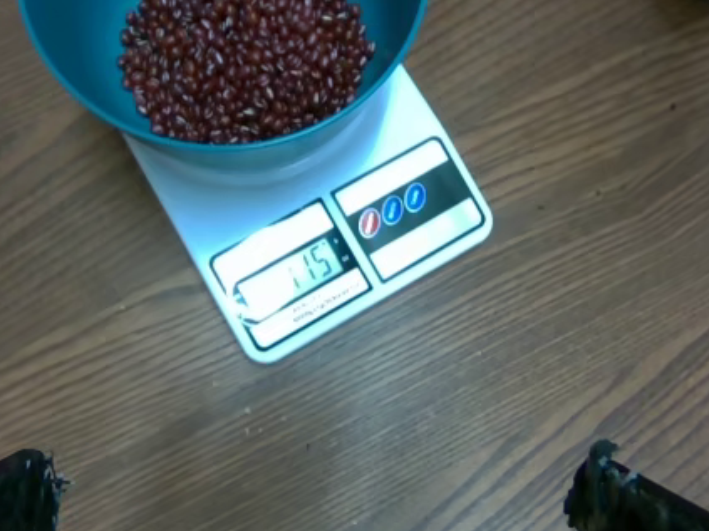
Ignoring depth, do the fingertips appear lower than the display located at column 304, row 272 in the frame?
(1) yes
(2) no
(1) yes
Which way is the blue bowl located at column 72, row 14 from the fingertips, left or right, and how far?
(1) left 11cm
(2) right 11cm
(1) left 11cm
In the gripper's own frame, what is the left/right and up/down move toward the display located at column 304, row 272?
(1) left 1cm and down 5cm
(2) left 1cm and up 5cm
(1) left 1cm and down 5cm
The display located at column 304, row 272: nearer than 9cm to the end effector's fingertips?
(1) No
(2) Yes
(1) No
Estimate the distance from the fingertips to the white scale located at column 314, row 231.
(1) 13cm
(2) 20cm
(2) 20cm
